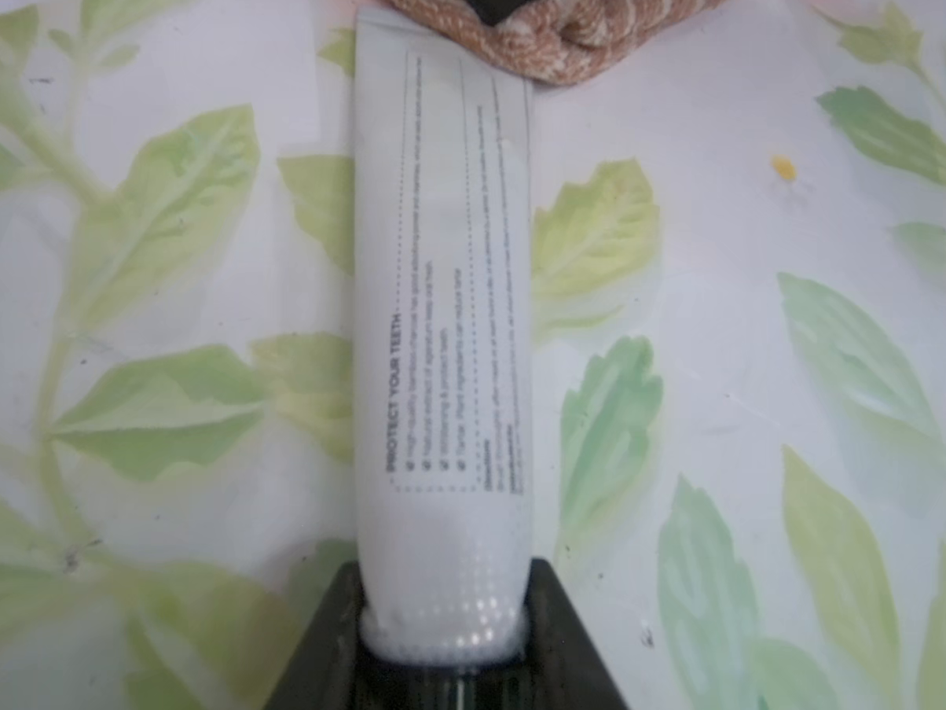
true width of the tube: 4cm.
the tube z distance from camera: 13cm.
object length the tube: 13cm.
